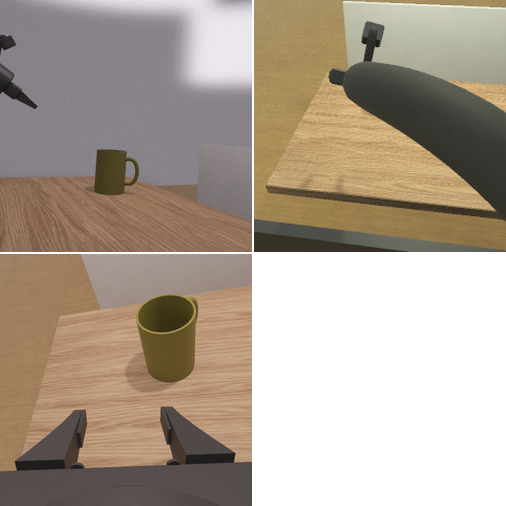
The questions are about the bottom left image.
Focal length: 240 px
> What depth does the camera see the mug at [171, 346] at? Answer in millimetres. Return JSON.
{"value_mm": 324}
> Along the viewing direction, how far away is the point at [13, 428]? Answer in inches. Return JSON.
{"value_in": 61.7}
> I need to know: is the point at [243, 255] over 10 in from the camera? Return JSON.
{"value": true}
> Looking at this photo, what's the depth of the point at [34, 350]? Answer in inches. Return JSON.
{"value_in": 77.5}
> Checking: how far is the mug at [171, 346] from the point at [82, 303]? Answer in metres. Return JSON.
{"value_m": 2.042}
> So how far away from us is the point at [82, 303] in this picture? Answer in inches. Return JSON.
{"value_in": 86.8}
